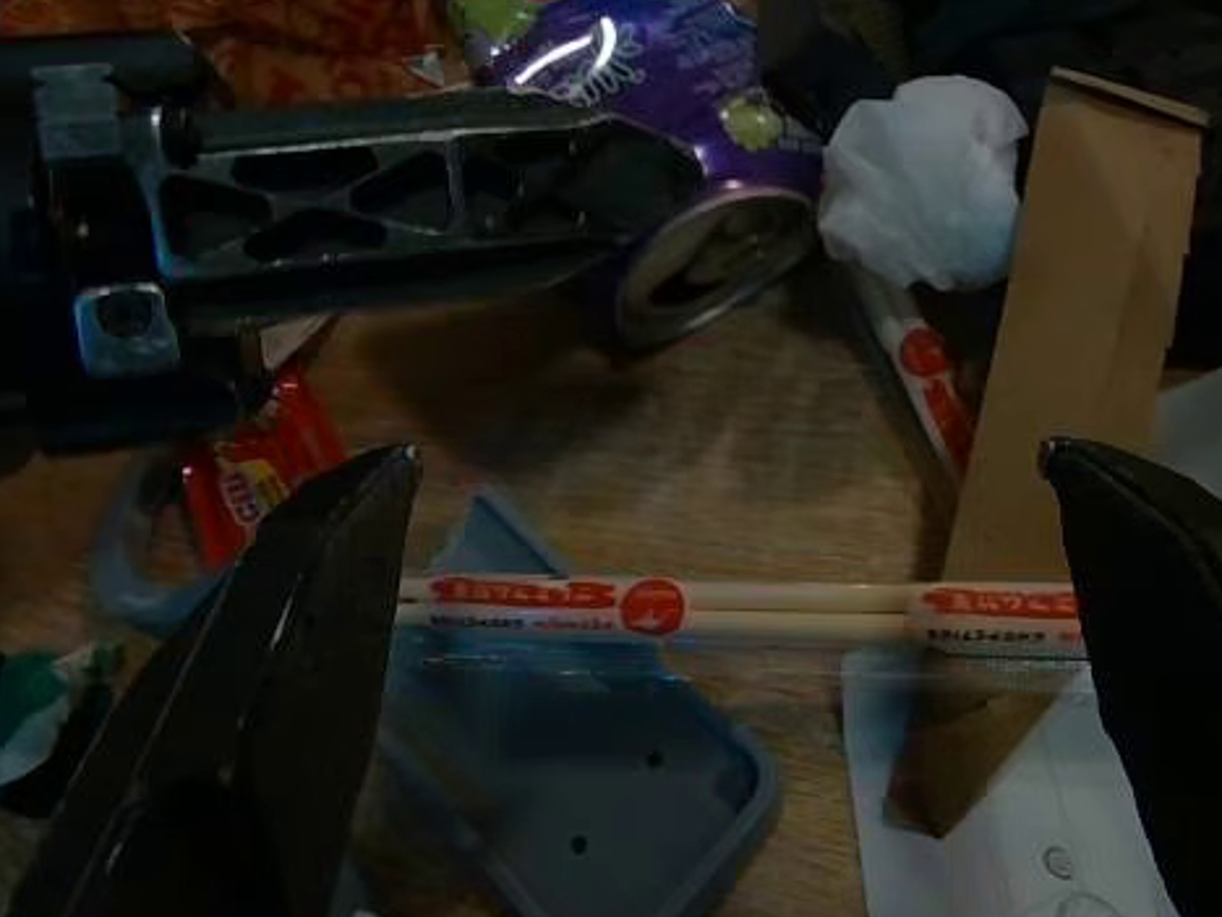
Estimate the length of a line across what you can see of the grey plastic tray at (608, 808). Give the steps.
Actual size ~ 6.3 cm
Edges: (426, 629), (709, 908)
Apparent size = sqrt((709 - 426)**2 + (908 - 629)**2) = 397 px
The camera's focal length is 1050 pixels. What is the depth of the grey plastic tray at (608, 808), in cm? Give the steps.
Depth = focal length * actual size / apparent size = 1050 * 6.3 / 397 = 16.7 cm
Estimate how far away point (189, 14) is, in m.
0.278
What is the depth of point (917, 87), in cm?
19.8
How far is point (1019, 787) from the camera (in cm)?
15.2
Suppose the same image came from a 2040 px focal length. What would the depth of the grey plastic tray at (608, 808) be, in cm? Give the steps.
Depth = focal length * actual size / apparent size = 2040 * 6.3 / 397 = 32.4 cm
